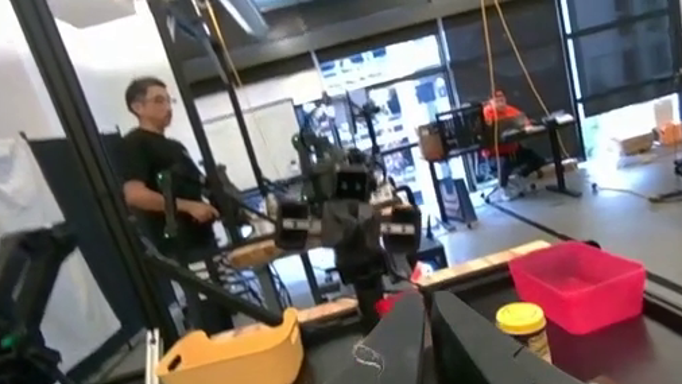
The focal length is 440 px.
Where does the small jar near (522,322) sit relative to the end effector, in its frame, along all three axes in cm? You'd move 12.0 cm right, 17.9 cm down and 29.1 cm forward.
